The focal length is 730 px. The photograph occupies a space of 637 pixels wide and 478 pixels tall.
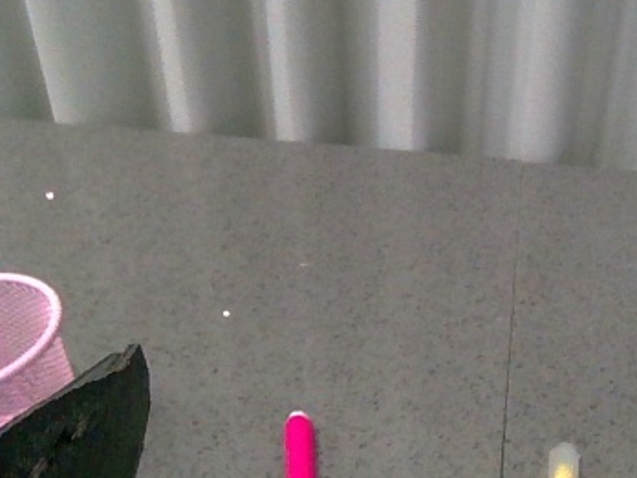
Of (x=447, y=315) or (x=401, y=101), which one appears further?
(x=401, y=101)

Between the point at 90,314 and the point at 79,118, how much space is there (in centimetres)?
35.1

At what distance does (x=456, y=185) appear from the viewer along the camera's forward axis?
630 mm

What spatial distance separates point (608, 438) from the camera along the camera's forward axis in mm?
384

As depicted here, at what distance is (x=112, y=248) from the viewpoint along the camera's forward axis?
570mm

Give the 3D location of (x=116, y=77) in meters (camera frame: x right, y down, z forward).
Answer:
(-0.209, -0.168, 0.776)

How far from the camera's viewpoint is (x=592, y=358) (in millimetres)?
436

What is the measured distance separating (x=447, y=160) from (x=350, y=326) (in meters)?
0.257

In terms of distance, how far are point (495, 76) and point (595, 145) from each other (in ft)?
0.388

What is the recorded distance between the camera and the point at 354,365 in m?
0.444

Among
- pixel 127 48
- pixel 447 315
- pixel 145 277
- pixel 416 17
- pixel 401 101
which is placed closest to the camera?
pixel 447 315

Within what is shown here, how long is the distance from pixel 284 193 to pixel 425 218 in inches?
4.95

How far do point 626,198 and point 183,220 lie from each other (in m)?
0.371

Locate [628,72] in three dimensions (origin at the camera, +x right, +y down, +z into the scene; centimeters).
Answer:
(27.8, -15.0, 62.7)

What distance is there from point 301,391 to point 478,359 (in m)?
0.110

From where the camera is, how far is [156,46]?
29.93 inches

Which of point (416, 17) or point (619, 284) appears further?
point (416, 17)

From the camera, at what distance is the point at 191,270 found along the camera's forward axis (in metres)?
0.540

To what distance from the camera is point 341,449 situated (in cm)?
39.0

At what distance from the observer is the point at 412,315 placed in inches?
18.89

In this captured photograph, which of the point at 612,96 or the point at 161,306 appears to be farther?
the point at 612,96

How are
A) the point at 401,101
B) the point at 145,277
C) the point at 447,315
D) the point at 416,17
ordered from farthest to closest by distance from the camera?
the point at 401,101 → the point at 416,17 → the point at 145,277 → the point at 447,315

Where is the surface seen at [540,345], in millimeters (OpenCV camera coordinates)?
(140, 67, 448)
